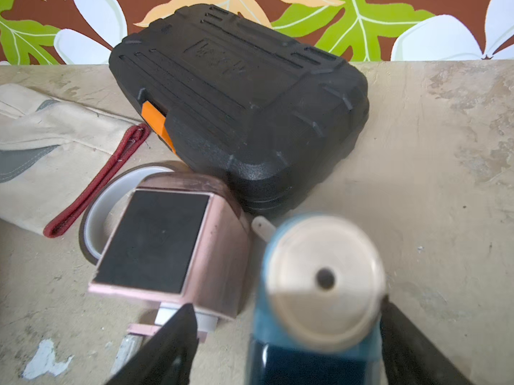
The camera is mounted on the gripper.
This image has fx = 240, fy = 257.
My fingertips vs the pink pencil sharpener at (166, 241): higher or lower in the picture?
lower
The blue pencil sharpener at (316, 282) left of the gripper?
nope
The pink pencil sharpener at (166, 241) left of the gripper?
yep
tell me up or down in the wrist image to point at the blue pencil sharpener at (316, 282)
up
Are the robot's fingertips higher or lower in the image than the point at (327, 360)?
higher
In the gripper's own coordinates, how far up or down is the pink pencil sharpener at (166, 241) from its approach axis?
up 13 mm
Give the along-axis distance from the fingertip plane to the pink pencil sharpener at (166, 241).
approximately 26 mm
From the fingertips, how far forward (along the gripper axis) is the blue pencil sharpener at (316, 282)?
approximately 5 mm
